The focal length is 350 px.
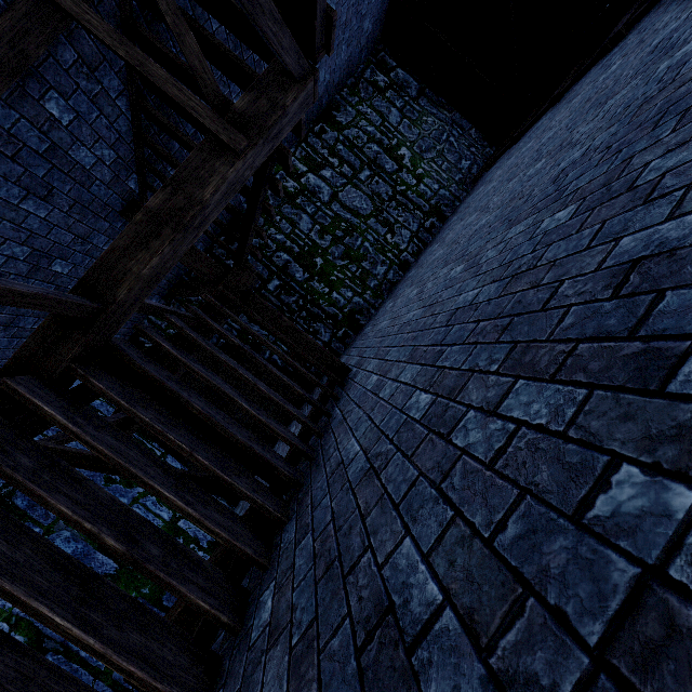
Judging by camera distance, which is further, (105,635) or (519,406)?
(105,635)

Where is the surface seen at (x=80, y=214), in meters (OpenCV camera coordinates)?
(-3.34, -1.65, 4.35)

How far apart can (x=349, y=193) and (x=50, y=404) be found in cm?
766

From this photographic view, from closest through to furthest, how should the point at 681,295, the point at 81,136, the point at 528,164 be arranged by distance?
the point at 681,295
the point at 81,136
the point at 528,164

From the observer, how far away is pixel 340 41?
6.88m

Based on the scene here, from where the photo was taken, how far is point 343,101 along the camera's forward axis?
8438 mm

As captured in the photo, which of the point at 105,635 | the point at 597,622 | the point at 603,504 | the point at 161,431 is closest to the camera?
the point at 597,622

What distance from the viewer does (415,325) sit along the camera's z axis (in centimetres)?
362

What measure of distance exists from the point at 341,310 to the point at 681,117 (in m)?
6.88

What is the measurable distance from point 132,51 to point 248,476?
11.2 ft

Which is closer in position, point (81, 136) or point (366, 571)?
point (366, 571)

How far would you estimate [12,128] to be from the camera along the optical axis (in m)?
3.08

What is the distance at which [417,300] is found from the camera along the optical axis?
4.54 metres

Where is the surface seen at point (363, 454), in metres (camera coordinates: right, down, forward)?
(0.12, 0.73, 2.34)

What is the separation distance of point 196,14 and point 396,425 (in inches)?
194

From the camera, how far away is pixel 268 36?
2105mm

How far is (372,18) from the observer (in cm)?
738

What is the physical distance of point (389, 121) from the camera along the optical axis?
8562mm

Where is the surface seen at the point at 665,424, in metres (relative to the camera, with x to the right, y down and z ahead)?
(0.73, 0.18, 0.79)

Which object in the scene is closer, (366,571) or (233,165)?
(366,571)

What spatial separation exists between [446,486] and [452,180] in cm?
909

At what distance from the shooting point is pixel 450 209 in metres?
8.73

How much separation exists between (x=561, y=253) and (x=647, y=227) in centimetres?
49
